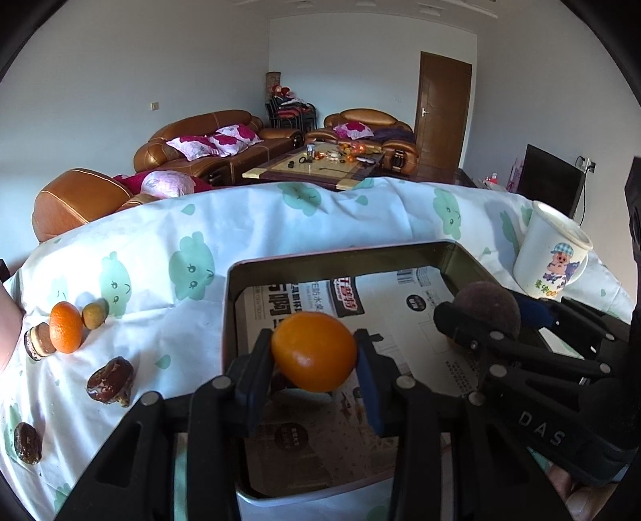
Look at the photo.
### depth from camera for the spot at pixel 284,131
3.15 m

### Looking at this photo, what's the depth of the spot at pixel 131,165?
1.78 m

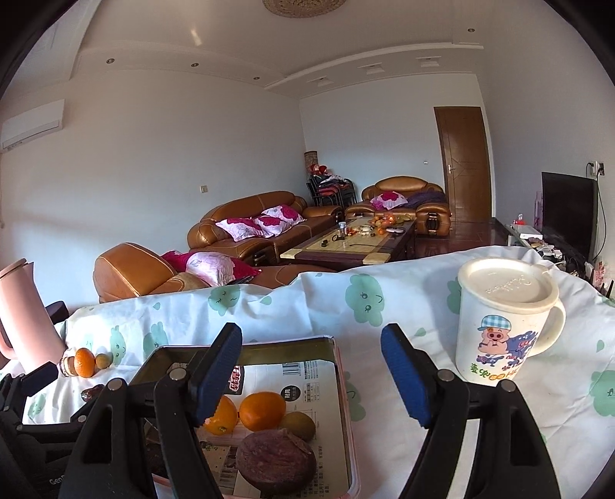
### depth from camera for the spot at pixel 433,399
0.06 m

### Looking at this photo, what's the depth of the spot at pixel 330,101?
3.81 m

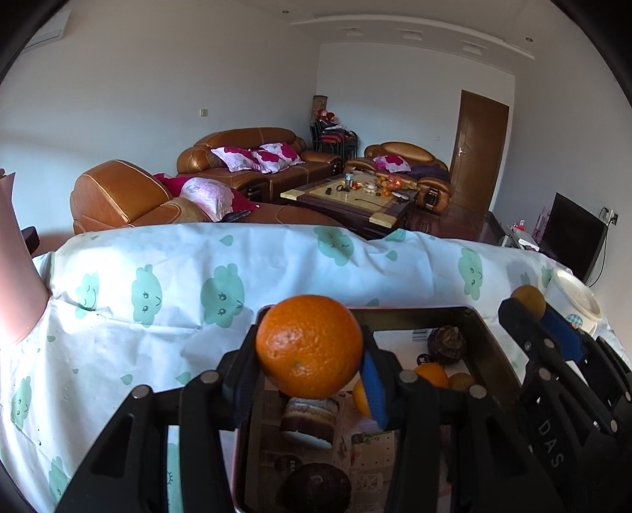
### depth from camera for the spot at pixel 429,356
0.20 m

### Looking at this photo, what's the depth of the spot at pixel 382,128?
3.54 m

